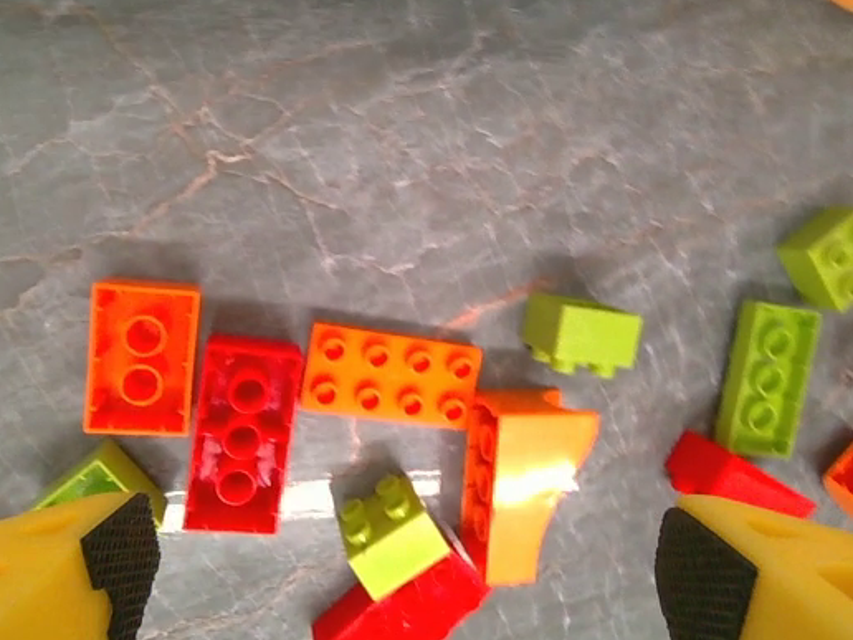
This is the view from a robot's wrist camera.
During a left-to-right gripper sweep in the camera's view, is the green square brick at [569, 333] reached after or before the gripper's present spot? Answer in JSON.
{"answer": "after"}
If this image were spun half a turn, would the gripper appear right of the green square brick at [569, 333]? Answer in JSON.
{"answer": "yes"}
